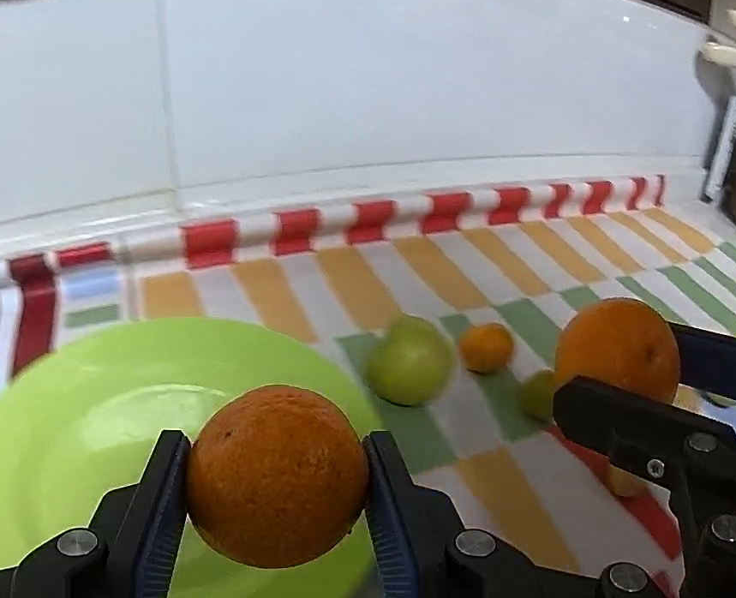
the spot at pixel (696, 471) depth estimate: 10 centimeters
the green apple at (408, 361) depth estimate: 28 centimeters
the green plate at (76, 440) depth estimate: 24 centimeters
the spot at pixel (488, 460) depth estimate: 27 centimeters
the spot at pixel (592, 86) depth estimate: 49 centimeters
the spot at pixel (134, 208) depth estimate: 37 centimeters
